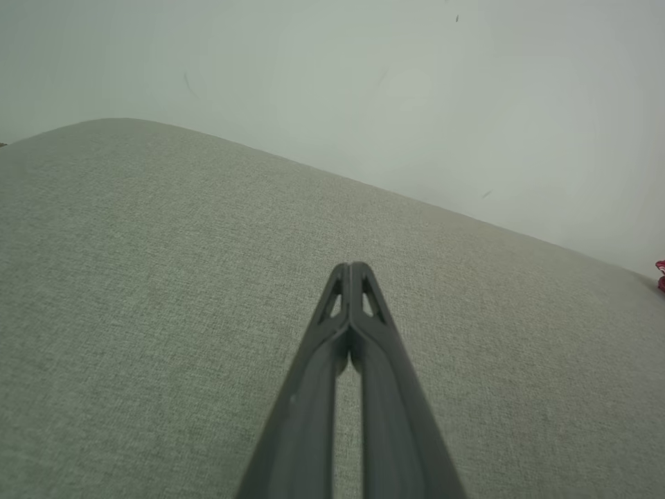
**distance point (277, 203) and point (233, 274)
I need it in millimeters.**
Roughly 110 mm.

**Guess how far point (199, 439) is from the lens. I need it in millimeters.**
Roughly 156 mm.

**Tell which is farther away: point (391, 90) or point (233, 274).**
Point (391, 90).

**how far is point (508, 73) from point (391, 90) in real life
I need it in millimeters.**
Roughly 185 mm.

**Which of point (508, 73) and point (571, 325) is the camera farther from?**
Point (508, 73).

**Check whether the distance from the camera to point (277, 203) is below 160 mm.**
No.

